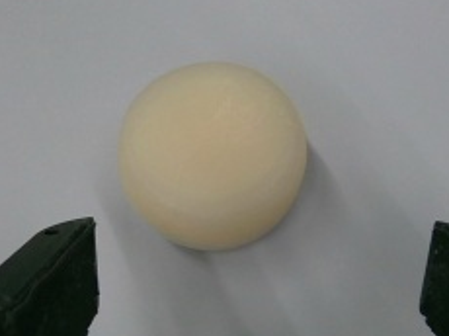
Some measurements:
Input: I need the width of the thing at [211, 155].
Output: 66 mm.
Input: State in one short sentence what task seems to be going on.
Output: The gripper seems to be positioned over a round object, perhaps to pick it up.
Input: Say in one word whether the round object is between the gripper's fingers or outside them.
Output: Between
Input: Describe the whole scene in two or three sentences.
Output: A smooth, round, cream-coloured object sits on a plain, pale grey surface. Parts of two dark gripper fingers show at the left and right edges of the photo. Soft shadows fall on the surface around the object, and nothing else is in view.
